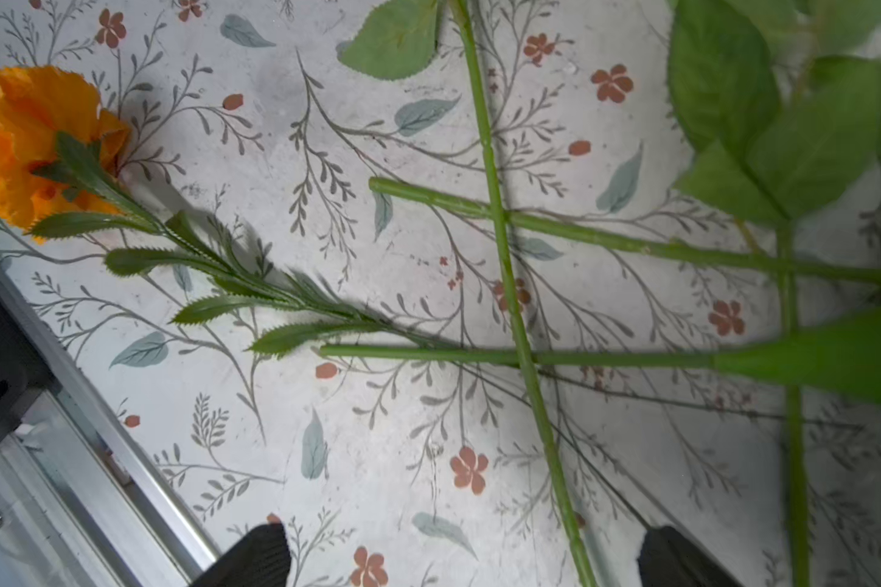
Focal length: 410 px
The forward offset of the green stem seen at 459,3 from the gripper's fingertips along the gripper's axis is 6.2 inches.
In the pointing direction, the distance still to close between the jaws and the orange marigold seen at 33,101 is 4.5 inches.
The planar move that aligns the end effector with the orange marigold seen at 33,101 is 6.8 inches left and 3.4 inches up.
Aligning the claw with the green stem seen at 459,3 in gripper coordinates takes 0.2 inches left and 4.8 inches up.
